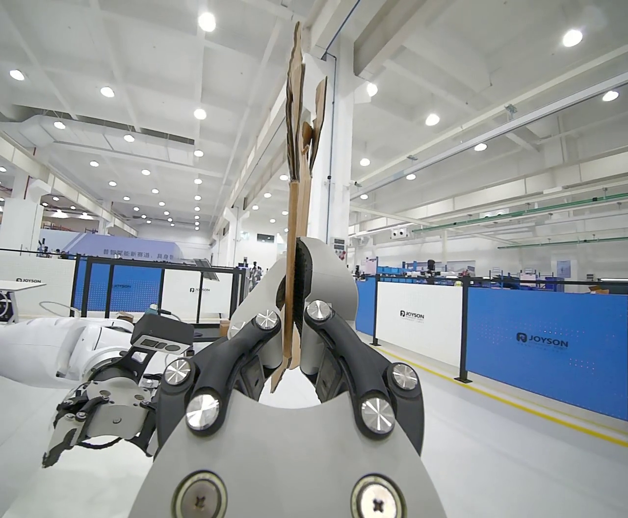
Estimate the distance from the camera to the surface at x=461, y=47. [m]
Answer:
I'd estimate 2.84 meters.
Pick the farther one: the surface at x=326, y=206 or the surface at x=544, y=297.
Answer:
The surface at x=326, y=206 sits farther back.
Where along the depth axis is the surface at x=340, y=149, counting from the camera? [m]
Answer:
Somewhere near 3.61 meters.
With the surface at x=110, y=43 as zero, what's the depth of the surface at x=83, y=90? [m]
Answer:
Close to 0.63 meters.
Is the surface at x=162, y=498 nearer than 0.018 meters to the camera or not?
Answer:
no
